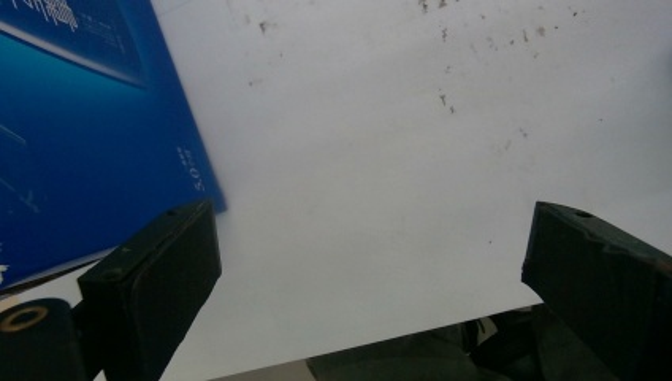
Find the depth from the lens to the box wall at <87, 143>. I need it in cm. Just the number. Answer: 16.8
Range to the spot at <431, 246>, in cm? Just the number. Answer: 25.8
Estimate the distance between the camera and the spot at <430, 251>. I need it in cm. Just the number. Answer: 25.8
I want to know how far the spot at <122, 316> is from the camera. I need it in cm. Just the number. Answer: 6.0
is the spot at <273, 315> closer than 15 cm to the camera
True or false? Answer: false
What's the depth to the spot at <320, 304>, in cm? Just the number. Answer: 27.6
